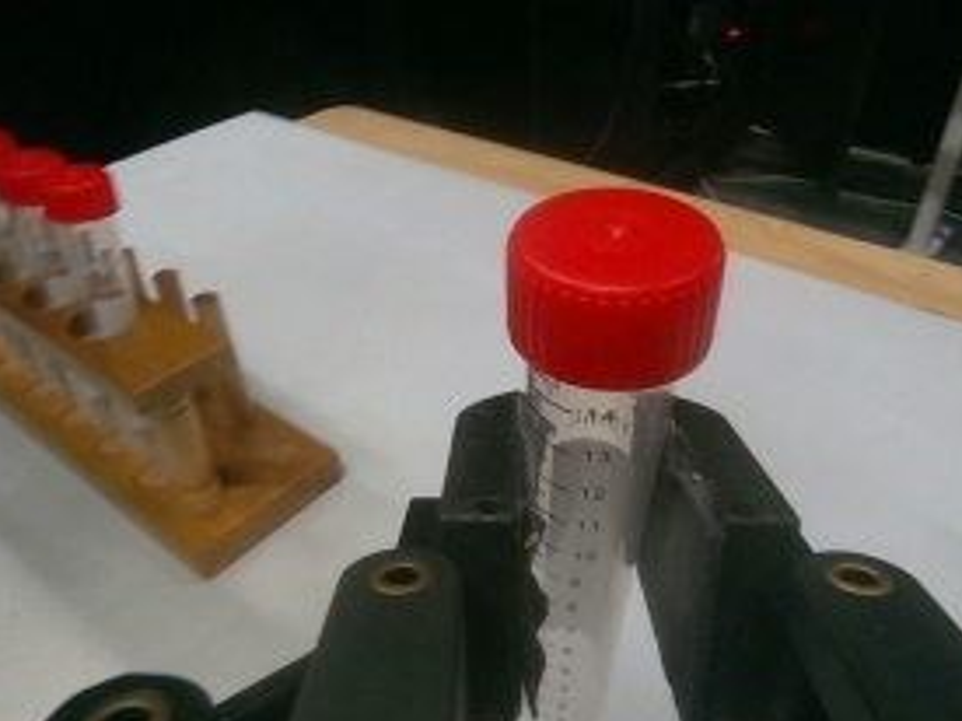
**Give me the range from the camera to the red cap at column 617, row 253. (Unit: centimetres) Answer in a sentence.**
Relative to the camera, the red cap at column 617, row 253 sits at a depth of 5.8 cm.

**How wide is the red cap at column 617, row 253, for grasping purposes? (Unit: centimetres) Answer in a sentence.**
The real-world width of the red cap at column 617, row 253 is close to 1.6 cm.

